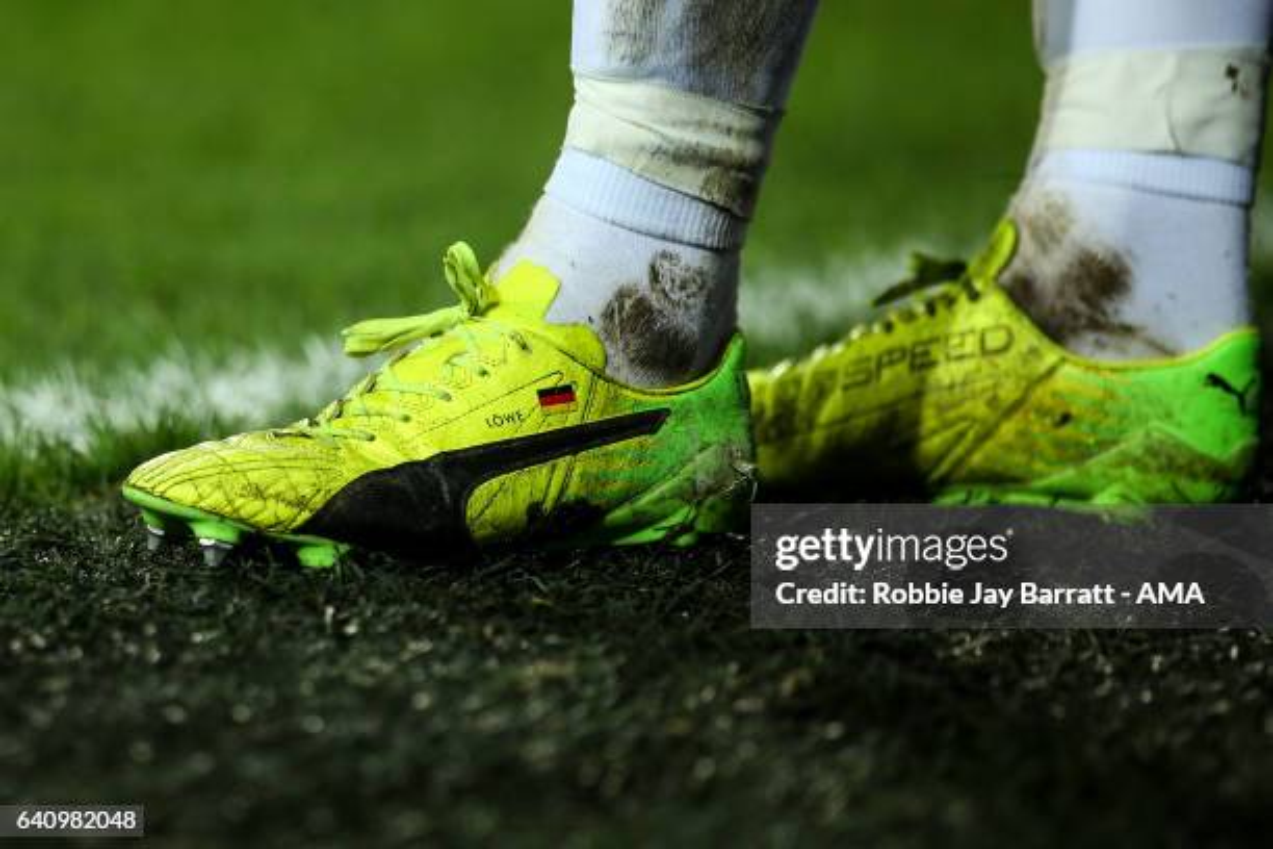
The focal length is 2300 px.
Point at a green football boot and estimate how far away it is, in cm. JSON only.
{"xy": [473, 444], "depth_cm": 101.4}
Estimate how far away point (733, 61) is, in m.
1.031
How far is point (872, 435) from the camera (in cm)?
115.4
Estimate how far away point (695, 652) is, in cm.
91.5
